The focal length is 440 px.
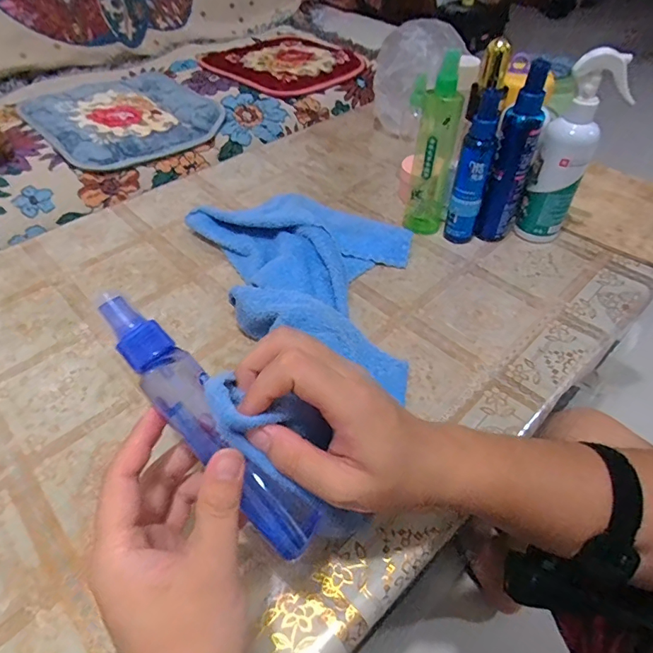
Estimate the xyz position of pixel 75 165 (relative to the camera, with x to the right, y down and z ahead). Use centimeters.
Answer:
(-49.8, -31.9, 88.1)

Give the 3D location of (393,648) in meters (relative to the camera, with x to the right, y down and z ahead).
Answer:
(0.108, 0.520, 0.717)

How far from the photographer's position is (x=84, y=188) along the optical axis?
882 millimetres

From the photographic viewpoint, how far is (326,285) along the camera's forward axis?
472mm

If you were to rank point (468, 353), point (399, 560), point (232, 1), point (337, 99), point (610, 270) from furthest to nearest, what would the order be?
point (232, 1) > point (337, 99) > point (610, 270) > point (468, 353) > point (399, 560)

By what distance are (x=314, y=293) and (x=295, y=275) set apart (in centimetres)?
3.4

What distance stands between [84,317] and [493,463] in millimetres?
429

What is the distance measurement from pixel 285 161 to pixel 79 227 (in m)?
0.316

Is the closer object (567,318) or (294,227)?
(567,318)

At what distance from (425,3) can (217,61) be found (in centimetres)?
73.7

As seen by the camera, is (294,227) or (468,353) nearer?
(468,353)

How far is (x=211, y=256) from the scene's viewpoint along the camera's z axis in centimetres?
54.7

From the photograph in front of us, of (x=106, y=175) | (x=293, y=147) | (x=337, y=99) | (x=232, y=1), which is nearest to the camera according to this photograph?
(x=293, y=147)

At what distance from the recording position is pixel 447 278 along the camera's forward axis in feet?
1.703

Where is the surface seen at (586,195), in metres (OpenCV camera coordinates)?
(0.367, -0.185, 0.628)

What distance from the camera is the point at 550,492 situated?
10.76 inches

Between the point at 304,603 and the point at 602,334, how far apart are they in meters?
0.382

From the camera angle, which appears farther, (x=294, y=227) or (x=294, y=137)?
(x=294, y=137)

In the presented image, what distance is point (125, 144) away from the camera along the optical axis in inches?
36.69

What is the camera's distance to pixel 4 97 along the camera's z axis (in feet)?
3.421

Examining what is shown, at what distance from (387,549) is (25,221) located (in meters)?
0.867

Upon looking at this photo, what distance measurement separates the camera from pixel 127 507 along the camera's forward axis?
8.74 inches

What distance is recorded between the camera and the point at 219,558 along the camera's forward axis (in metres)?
0.207
